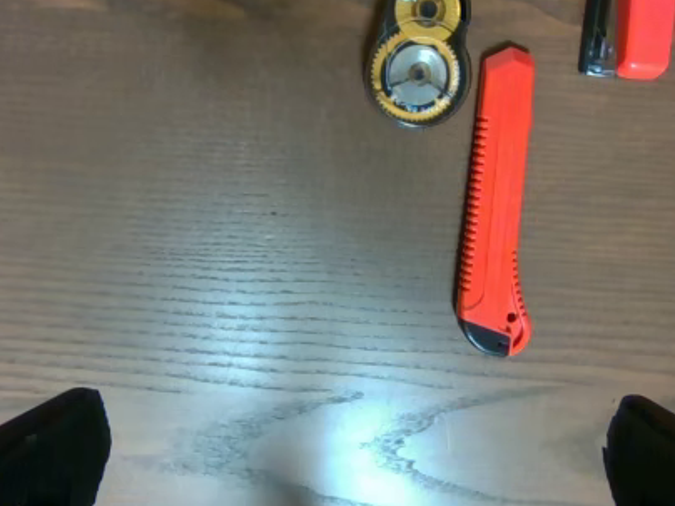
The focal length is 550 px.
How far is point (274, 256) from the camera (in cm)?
26.4
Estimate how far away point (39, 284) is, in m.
0.254
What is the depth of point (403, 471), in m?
0.298
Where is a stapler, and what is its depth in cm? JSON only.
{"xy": [630, 4], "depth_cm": 21.8}
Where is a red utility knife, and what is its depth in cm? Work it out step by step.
Pixel: (490, 306)
Edge pixels: (493, 354), (497, 54)
Size in the image = √((497 − 493)² + (354 − 54)²) = 300 px
Physical size ≈ 14.5 cm
Distance from the camera = focal length × physical size / size in the image = 550 × 14.5 / 300 = 26.6 cm
